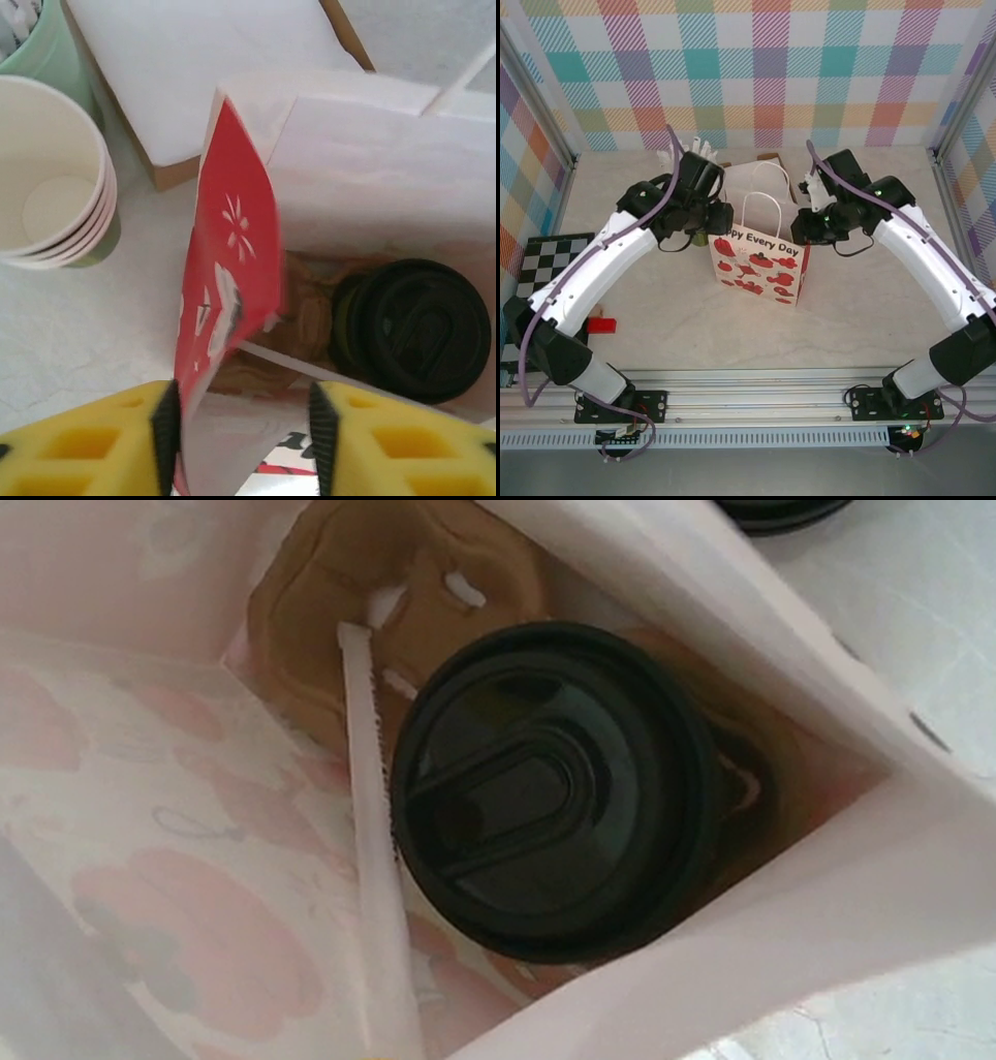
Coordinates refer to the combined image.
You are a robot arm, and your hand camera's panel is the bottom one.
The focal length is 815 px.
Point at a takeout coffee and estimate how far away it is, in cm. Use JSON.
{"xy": [554, 817], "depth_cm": 20.6}
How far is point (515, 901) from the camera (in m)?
0.21
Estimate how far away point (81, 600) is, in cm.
24.3
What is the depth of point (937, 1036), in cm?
27.7
